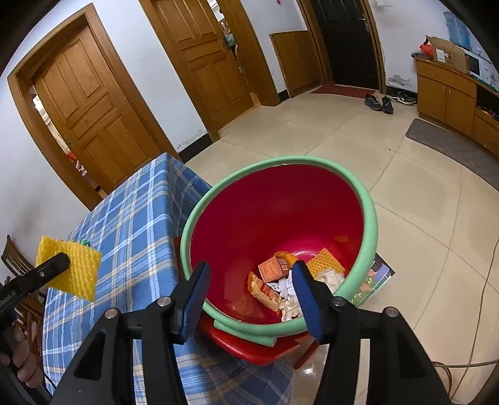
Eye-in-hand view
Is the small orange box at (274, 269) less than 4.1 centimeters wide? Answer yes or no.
No
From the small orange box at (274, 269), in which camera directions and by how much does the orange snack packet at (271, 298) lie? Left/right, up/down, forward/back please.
Left by 0.9 centimeters, then down by 5.7 centimeters, then back by 2.6 centimeters
